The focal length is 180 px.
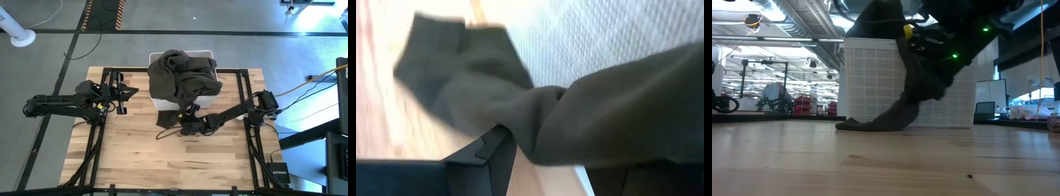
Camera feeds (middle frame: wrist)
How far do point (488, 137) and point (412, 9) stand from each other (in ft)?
0.581

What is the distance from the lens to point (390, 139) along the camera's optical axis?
0.414 ft

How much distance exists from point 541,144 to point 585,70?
3.06 inches

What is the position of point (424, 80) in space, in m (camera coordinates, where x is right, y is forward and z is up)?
(-0.089, 0.146, 0.015)

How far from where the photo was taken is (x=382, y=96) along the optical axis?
13.5 centimetres

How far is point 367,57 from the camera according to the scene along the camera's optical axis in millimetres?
142

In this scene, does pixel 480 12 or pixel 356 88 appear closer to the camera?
pixel 356 88

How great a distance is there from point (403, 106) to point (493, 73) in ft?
0.257

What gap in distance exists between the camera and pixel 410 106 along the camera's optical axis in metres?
0.139

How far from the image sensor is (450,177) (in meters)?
0.035

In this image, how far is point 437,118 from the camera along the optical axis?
0.469 feet

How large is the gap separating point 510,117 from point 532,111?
0.042 ft

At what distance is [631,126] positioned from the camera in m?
0.061

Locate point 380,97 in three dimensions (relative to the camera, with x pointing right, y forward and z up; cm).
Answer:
(-11.5, 13.4, 0.1)

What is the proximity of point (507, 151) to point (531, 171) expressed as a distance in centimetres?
8.8

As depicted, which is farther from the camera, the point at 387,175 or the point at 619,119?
the point at 619,119

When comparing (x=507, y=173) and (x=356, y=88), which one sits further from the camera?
(x=356, y=88)

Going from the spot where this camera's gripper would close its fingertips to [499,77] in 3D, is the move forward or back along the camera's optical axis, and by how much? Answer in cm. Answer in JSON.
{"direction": "forward", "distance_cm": 6.1}

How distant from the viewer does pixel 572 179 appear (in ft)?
0.565

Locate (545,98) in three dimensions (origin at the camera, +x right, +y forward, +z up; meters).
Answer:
(0.008, 0.093, 0.000)

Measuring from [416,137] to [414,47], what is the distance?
3.22 inches

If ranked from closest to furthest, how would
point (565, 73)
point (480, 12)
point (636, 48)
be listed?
point (636, 48), point (565, 73), point (480, 12)

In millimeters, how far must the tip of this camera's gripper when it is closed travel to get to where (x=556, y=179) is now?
82

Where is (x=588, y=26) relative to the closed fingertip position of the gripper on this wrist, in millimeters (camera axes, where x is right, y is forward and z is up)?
(31, 17, 70)

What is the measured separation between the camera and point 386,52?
5.85 inches

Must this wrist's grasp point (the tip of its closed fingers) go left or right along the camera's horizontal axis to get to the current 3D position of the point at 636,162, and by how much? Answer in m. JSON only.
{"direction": "right", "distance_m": 0.024}

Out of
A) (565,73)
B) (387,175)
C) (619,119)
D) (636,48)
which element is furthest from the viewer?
(565,73)
